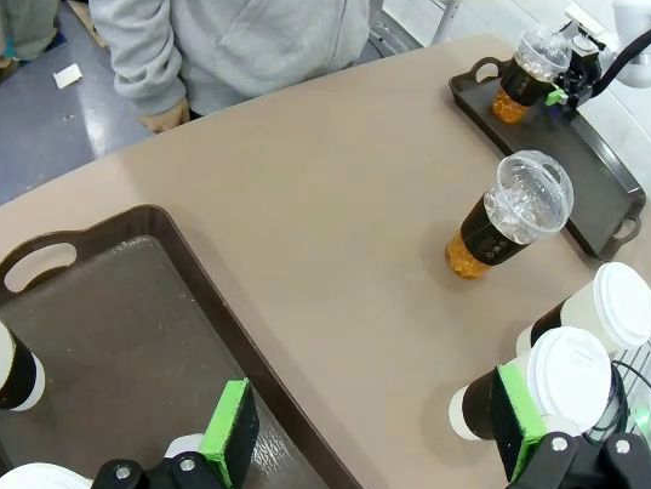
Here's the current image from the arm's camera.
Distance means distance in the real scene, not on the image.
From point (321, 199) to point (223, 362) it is 0.223 m.
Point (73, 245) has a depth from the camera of 0.391 m.
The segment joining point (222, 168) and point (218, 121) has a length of 0.076 m.
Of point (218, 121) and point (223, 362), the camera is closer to point (223, 362).
